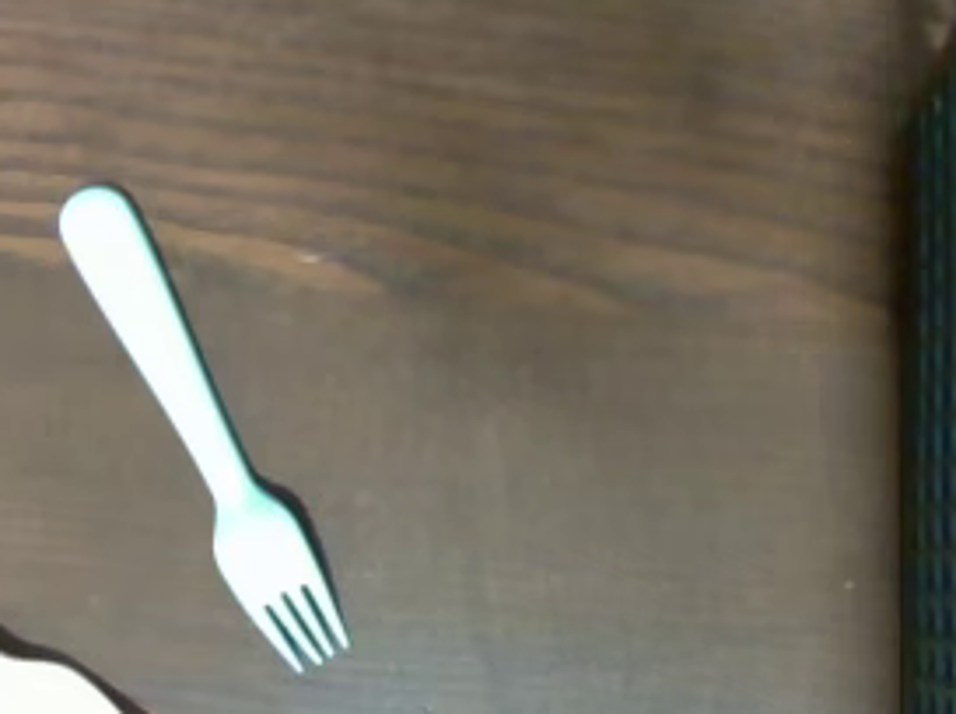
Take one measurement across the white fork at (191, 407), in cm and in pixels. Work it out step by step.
Actual span ≈ 16.2 cm
Opposite edges: (82, 190), (319, 663)
Apparent span = √((319 - 82)² + (663 - 190)²) = 529 px
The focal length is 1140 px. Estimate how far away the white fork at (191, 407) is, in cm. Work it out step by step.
Depth = focal length · actual span / apparent span = 1140 · 16.2 / 529 = 34.9 cm
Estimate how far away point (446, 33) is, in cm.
35.7
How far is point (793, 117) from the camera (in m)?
0.359
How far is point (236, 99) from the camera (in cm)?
35.3
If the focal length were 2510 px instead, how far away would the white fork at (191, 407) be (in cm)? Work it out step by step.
Depth = focal length · actual span / apparent span = 2510 · 16.2 / 529 = 76.9 cm
